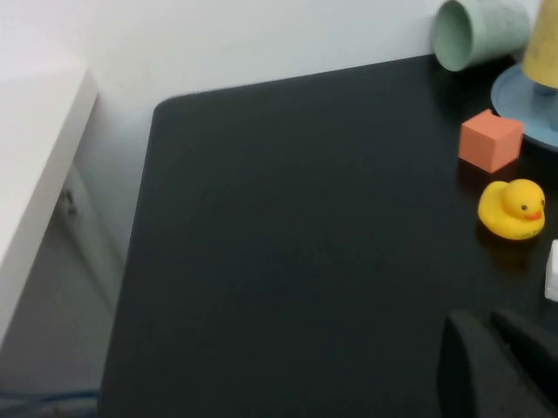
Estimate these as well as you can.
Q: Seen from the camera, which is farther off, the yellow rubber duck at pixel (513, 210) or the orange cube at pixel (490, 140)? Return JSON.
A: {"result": "orange cube"}
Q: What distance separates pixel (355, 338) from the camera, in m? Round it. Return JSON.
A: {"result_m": 0.37}
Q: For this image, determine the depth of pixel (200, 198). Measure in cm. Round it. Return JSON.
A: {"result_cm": 51}
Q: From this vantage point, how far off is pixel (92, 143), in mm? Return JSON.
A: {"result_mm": 737}
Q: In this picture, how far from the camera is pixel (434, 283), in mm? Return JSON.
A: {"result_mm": 399}
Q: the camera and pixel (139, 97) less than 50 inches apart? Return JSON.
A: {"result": true}
